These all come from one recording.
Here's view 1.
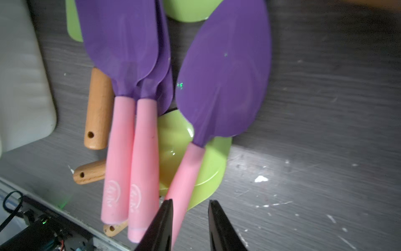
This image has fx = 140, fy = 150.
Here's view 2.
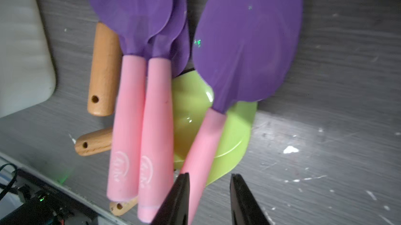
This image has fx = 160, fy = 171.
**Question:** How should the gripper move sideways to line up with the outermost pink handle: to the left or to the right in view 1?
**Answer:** Left.

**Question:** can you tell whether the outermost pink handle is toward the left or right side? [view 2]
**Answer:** Left.

